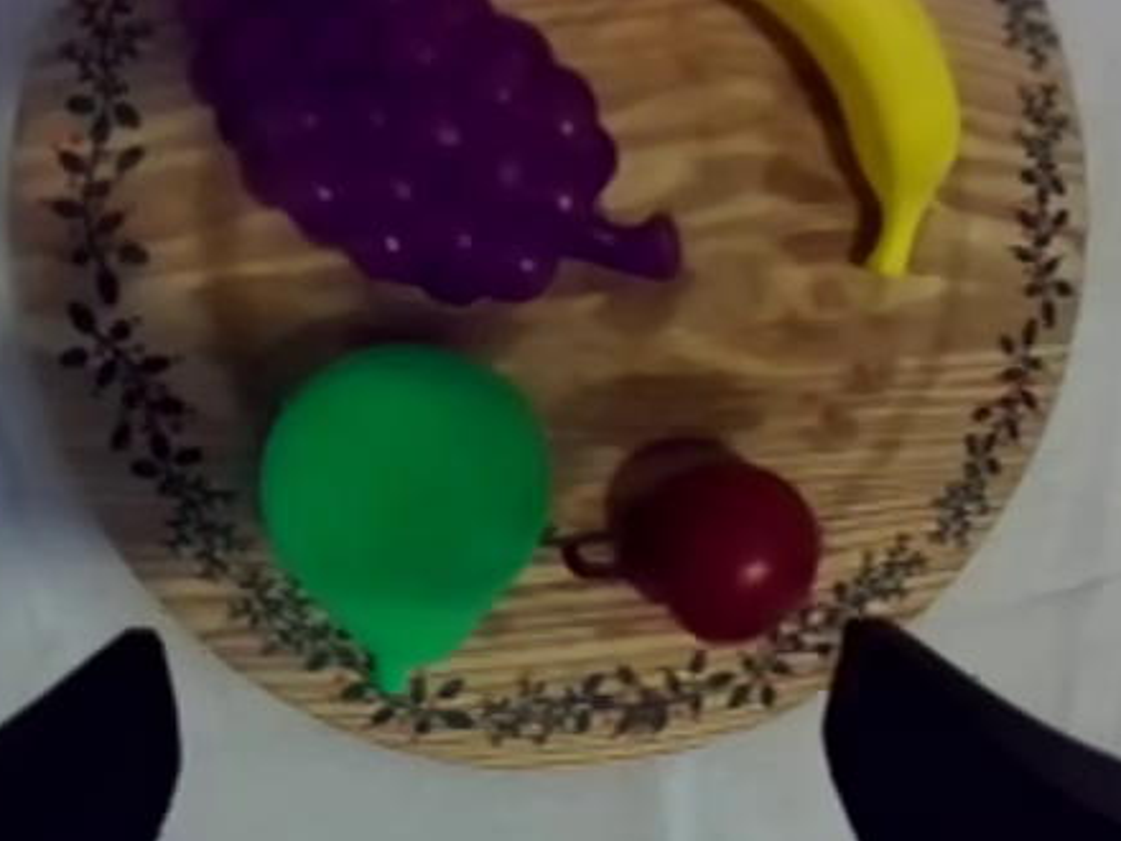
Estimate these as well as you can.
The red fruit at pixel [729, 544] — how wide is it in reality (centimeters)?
About 5.3 cm.

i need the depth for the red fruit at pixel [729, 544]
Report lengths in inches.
About 10.3 in.

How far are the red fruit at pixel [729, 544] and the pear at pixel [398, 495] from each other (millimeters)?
About 93 mm.

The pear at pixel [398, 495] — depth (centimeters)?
About 22.8 cm.

